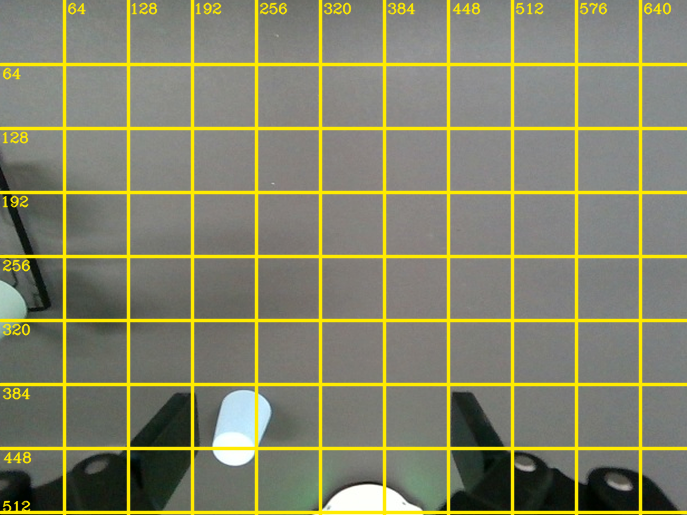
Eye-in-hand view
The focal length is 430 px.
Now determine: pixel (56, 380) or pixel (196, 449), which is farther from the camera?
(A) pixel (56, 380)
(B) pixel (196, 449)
(A)
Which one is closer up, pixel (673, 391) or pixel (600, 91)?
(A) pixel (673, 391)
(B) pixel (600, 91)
(B)
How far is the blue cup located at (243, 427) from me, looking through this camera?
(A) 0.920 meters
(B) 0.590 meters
(B)
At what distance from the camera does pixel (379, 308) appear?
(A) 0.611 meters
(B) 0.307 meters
(A)
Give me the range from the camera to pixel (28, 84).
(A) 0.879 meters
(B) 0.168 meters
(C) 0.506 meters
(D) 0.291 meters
(C)
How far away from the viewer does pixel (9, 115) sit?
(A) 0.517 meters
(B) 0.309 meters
(A)
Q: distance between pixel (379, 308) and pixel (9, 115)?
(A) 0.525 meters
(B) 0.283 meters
(A)
